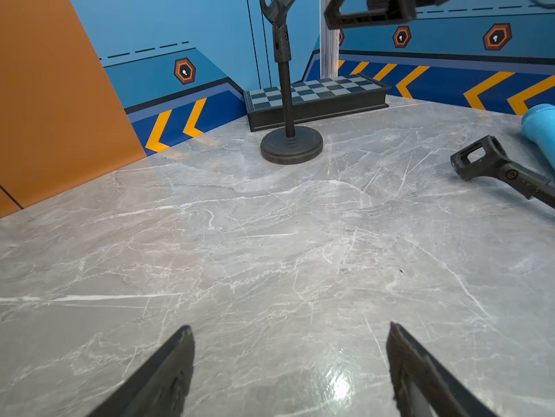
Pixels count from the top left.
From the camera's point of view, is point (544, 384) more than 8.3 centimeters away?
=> yes
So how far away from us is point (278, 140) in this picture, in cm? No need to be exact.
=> ~41 centimeters
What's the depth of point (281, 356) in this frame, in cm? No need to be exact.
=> ~18 centimeters
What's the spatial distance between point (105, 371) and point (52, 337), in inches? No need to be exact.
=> ~3 inches
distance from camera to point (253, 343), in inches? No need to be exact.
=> ~7 inches
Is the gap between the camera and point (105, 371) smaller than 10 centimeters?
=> no
